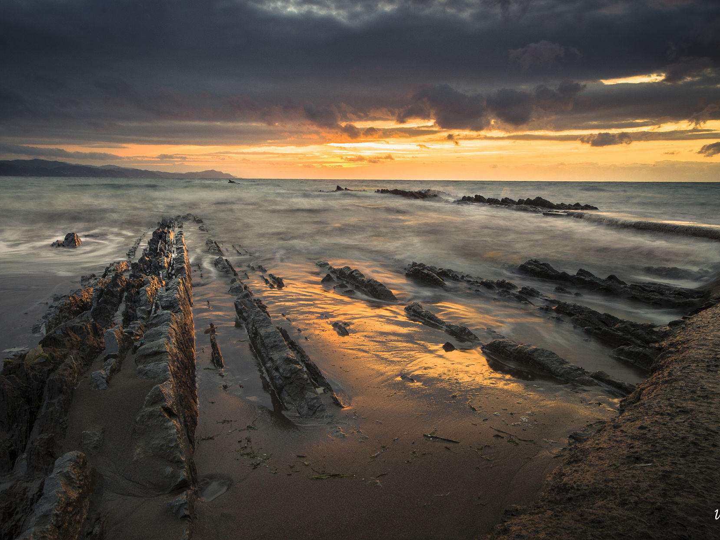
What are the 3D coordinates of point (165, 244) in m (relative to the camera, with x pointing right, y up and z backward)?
(-7.11, 0.93, -12.94)

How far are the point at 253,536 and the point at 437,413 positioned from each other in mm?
2174

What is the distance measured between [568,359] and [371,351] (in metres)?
3.04

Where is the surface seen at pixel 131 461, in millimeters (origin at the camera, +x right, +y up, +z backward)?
(-1725, -1451, -2680)

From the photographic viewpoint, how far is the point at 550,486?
271 cm

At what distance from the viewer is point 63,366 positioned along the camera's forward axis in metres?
3.33

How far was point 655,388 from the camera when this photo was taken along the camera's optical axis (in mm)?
3749

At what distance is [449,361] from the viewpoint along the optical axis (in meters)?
5.18

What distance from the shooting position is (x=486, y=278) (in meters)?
11.6

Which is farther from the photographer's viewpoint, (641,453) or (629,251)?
(629,251)

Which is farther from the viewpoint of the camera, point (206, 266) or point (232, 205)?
point (232, 205)

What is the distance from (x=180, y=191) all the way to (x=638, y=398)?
63.1m

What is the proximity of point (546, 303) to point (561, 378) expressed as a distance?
4.25 meters

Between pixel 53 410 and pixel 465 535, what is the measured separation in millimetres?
3395

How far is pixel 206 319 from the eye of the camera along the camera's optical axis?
649cm

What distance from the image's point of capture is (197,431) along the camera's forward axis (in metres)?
3.45

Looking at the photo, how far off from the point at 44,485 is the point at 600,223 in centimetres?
2730

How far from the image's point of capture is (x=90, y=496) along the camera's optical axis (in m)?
2.38

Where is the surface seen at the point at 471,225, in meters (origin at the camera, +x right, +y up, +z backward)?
(7.34, 2.95, -23.64)

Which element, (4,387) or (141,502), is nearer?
(141,502)

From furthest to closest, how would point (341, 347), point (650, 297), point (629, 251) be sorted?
point (629, 251) > point (650, 297) > point (341, 347)

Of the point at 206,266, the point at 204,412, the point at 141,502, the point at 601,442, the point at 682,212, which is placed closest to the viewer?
the point at 141,502

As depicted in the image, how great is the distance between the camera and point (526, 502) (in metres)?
2.67
